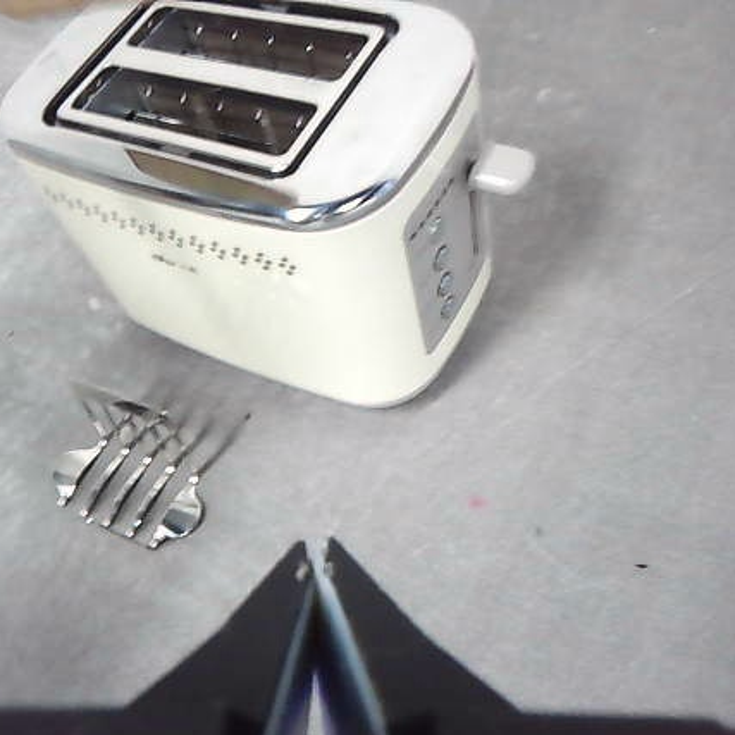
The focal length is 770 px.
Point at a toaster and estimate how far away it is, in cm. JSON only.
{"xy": [271, 241], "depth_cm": 35.2}
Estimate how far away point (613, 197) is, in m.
0.526
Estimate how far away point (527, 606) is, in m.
0.405
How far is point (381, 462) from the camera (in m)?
0.467
